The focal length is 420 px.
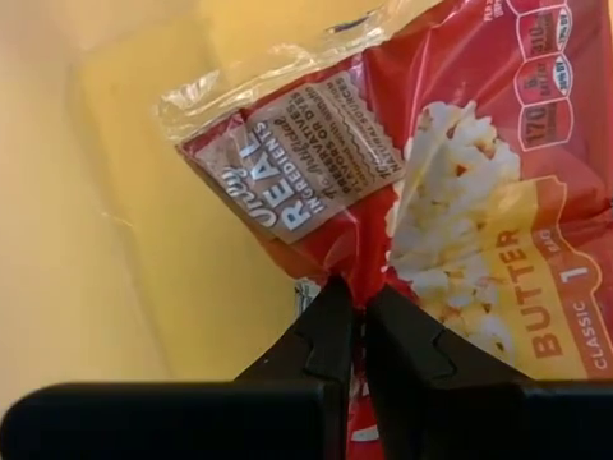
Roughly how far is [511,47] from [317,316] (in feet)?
0.238

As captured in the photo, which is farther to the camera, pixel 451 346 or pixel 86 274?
pixel 86 274

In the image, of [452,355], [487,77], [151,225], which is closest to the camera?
[452,355]

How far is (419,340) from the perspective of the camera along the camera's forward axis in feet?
0.227

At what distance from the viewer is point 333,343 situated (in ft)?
0.226

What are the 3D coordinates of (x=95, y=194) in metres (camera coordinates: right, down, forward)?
(-0.066, -0.011, 0.133)

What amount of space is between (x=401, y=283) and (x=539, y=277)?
3.3 centimetres

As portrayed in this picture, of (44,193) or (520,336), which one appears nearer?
(520,336)

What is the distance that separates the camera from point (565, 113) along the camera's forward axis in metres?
0.091

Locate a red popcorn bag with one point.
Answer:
(492, 192)

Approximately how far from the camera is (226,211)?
126 mm

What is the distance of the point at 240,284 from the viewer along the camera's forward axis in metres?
0.125

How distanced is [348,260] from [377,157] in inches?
0.94

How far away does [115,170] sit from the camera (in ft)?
0.433

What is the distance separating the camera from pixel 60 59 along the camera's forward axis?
0.136 m

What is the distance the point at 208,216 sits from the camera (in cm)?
12.7

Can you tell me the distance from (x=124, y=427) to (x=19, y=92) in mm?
145

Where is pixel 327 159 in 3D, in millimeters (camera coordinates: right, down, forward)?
(5, -15, 90)
